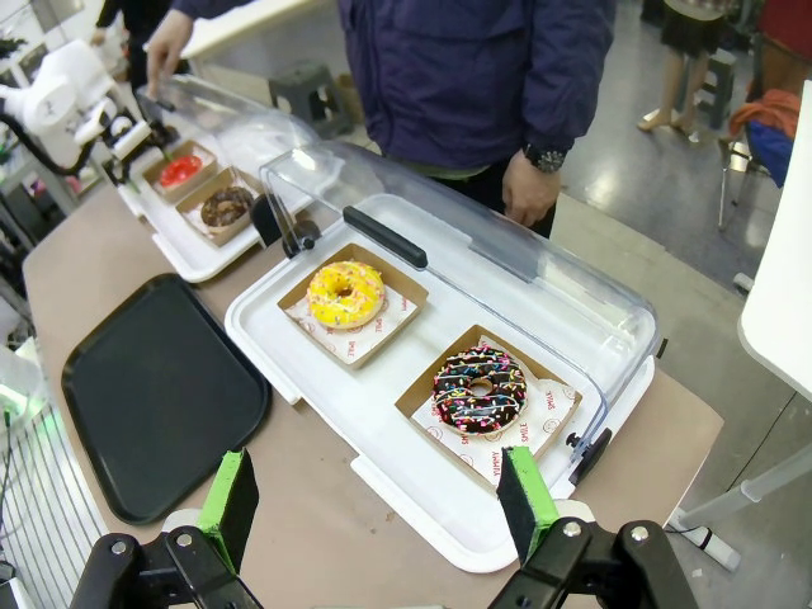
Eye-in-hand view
To land on the sprinkled donut at (480,371), should the white display tray at (426,487) move up or down on screen?
up
To put the yellow donut at (345,292) where the sprinkled donut at (480,371) is, should it go right or left in the photo?
right
Is the sprinkled donut at (480,371) narrower than 57 mm or not? Write 1 for yes and 0 for no.
0
Which side of the image would the white paper at (551,400) move toward on its way to the white display tray at (426,487), the left or the right?
left
Can you confirm whether the yellow donut at (345,292) is wider than 240 mm? Write 1 for yes and 0 for no.
0
